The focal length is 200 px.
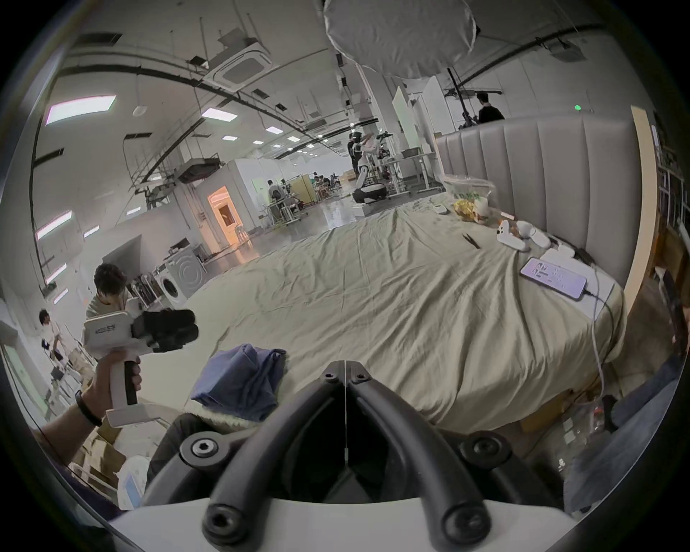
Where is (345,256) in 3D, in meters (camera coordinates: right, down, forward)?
(0.000, -0.077, 0.787)

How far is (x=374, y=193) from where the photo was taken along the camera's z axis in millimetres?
3946

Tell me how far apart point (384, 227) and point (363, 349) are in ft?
2.21

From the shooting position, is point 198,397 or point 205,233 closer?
point 198,397

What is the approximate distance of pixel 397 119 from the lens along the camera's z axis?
452.6cm

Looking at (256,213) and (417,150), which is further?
(256,213)

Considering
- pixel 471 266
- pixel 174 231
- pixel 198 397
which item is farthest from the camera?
pixel 174 231

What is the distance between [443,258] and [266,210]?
23.852 feet

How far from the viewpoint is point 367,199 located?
3991mm

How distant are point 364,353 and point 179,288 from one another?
3.01 m

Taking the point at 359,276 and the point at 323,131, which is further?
the point at 323,131

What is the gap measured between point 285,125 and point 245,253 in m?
5.29

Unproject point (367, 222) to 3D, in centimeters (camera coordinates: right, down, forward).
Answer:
(12.5, -29.7, 110.1)

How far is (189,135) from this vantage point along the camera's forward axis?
475.1 centimetres

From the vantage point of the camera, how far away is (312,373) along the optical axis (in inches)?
14.17

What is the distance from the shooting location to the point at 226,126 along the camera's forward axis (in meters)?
5.37

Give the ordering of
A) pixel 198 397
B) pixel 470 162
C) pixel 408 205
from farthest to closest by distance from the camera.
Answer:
pixel 408 205 → pixel 470 162 → pixel 198 397

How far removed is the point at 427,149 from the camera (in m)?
3.10

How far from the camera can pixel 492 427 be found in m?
0.17

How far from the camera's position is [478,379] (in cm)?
23.3

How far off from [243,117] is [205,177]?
2.70 meters

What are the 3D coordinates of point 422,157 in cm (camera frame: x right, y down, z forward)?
(157.4, -239.9, 350.6)

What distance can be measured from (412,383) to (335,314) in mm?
268
